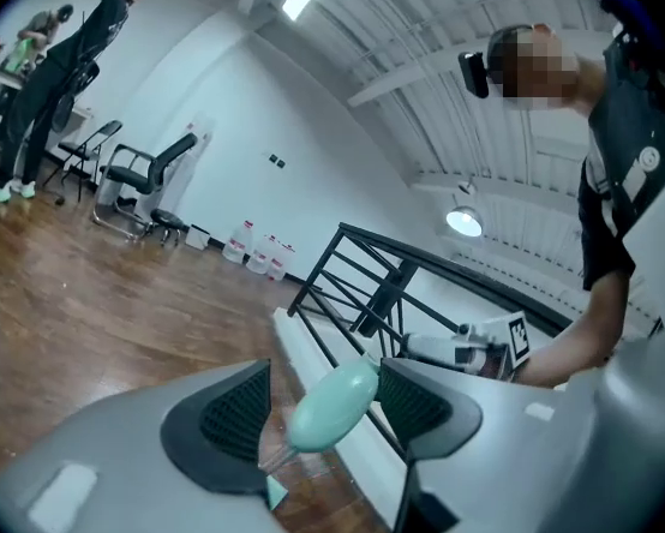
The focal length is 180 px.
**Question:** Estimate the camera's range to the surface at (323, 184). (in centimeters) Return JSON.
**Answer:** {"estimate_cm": 225.5}

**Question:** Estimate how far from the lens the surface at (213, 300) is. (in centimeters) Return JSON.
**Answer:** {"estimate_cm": 101.0}

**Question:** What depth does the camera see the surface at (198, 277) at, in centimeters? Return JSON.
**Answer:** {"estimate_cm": 111.4}

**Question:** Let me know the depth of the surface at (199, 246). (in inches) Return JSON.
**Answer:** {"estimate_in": 61.8}

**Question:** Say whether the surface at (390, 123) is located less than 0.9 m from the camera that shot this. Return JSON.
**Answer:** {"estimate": false}

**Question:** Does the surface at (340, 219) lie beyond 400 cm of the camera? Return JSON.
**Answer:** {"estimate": false}

